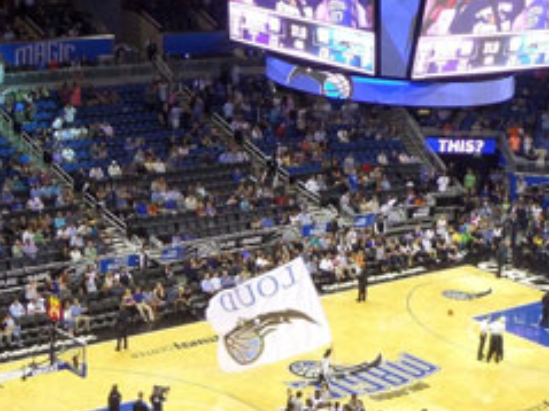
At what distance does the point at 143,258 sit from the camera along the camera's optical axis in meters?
40.9

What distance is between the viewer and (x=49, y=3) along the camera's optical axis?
170ft

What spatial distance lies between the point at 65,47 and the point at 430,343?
59.6ft

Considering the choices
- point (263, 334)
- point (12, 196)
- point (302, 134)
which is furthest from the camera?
point (302, 134)

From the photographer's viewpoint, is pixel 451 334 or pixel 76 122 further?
pixel 76 122

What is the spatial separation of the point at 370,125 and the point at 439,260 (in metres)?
8.10

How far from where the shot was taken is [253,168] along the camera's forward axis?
156 ft

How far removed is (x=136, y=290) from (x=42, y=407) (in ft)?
23.1

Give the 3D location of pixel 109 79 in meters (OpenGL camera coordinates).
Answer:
(-5.51, 4.21, -48.97)

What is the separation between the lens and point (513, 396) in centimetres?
3459

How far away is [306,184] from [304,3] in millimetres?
17990

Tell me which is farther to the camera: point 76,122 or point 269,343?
point 76,122

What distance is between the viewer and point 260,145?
48.5 metres

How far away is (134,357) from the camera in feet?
118

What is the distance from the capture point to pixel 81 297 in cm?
3829

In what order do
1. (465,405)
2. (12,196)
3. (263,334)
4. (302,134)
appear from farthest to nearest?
(302,134) → (12,196) → (465,405) → (263,334)

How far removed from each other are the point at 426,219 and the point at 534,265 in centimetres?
434

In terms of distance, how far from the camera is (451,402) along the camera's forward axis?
34.0 metres

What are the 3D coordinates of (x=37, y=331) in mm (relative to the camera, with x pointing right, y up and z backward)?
(-5941, -3178, -36808)

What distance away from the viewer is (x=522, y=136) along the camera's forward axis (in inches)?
2071

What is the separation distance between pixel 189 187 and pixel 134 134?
294 centimetres

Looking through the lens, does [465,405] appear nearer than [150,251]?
Yes

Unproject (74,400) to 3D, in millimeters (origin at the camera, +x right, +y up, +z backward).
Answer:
(-4530, -4432, -33169)
